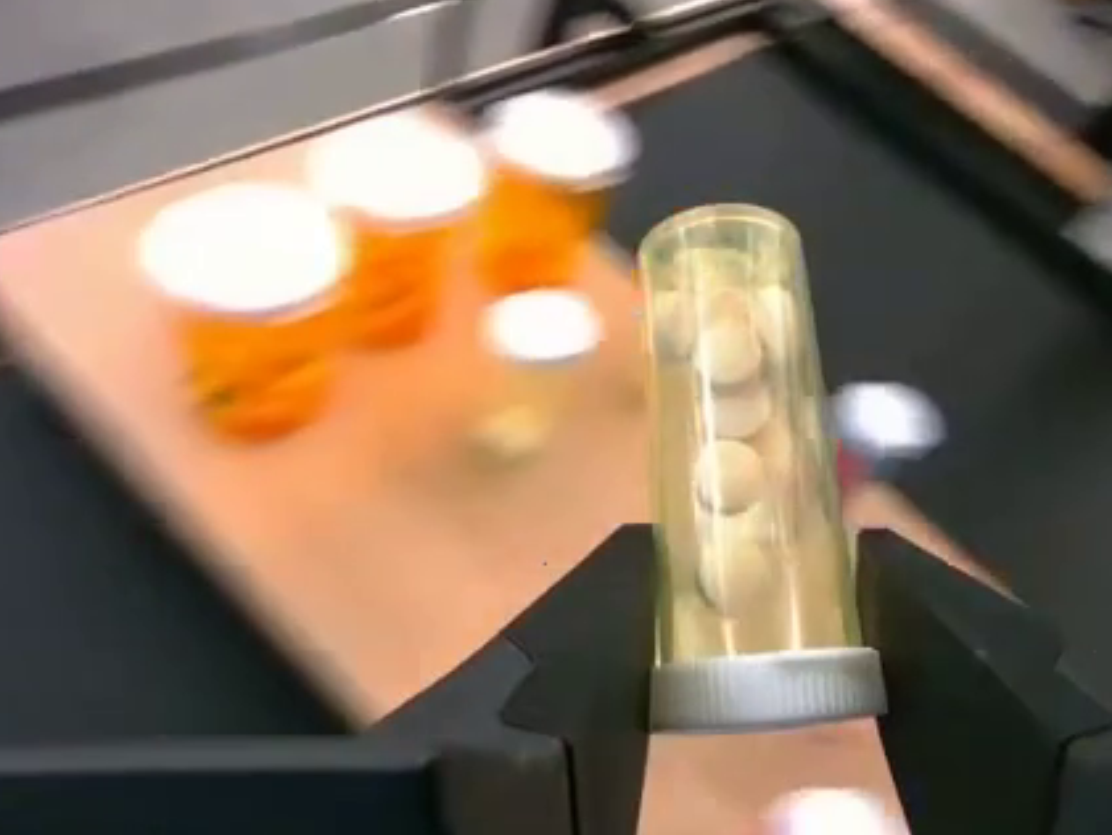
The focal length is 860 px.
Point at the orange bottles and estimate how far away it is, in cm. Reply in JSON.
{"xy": [268, 305], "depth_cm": 22.2}
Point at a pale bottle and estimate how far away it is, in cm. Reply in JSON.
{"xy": [738, 474], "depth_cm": 9.4}
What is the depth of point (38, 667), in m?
0.248
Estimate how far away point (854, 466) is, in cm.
28.6
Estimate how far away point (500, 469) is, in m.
0.294
